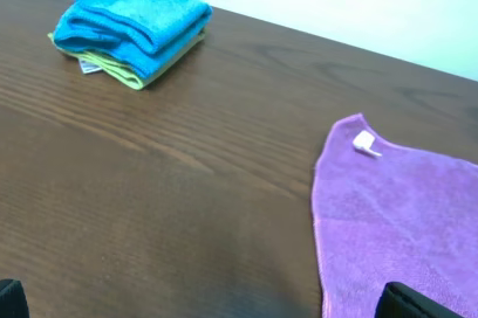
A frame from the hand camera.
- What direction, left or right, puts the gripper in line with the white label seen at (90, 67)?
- Left
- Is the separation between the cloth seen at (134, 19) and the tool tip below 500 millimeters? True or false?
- True
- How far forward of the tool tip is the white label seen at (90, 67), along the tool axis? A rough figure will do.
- About 13 inches
